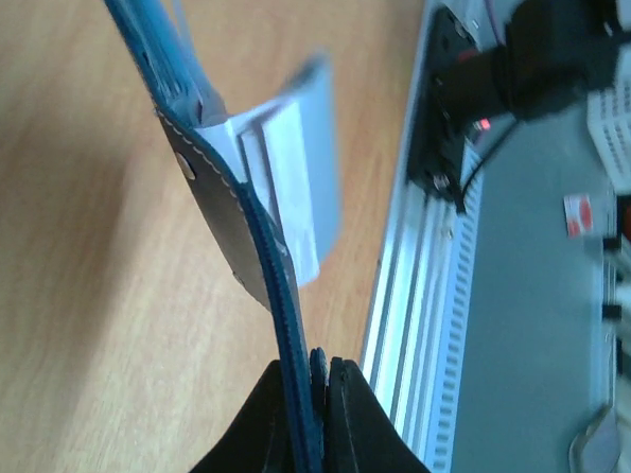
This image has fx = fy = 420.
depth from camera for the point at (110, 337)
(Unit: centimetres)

approx. 20.0 cm

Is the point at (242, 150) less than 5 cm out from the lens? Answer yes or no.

no

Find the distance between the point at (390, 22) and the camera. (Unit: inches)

approx. 14.7 in

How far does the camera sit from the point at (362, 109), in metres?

approx. 0.335 m

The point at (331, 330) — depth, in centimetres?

approx. 29.2 cm

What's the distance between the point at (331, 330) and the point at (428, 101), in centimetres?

approx. 23.1 cm

